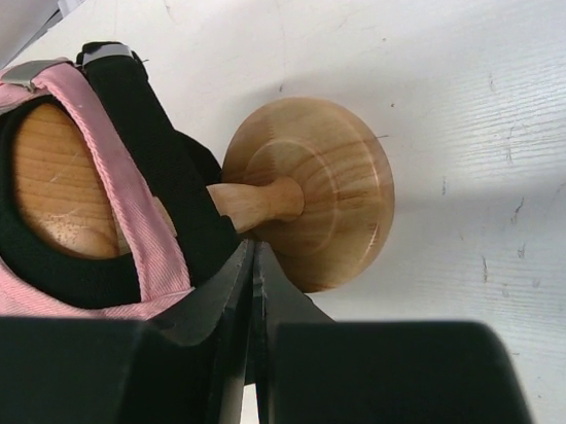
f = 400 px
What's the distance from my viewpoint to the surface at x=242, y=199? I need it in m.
Roughly 0.264 m.
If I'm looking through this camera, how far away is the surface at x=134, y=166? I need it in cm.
Roughly 14.2 cm.
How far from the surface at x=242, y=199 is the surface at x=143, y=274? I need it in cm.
Roughly 13.3 cm.
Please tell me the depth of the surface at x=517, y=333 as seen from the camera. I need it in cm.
Roughly 25.5 cm.
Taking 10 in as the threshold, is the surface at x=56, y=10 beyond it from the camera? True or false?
True.
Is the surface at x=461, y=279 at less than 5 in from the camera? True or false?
False.
